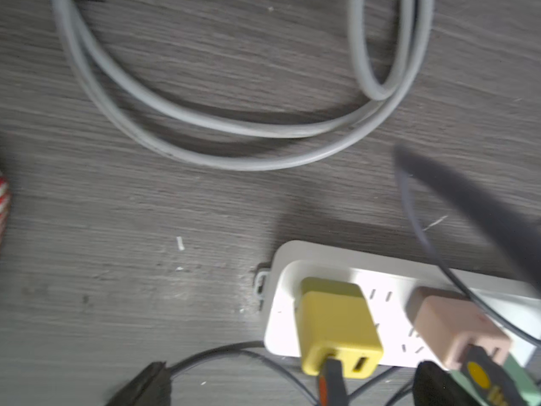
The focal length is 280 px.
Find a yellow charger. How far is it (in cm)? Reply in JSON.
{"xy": [336, 332], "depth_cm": 14.4}
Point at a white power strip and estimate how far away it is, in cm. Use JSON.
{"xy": [387, 277], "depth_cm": 18.6}
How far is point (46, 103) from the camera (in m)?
0.15
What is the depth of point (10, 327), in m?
0.19
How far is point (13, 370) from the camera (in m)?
0.20
